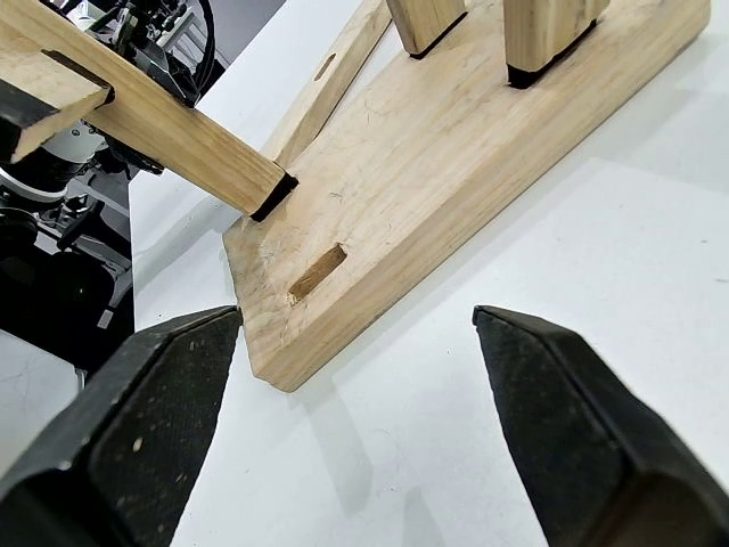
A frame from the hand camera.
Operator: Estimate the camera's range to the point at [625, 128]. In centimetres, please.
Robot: 13.5 cm
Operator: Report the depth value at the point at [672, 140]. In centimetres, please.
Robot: 12.4 cm
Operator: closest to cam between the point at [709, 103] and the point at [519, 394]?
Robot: the point at [519, 394]
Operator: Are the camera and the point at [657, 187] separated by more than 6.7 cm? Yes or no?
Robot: yes
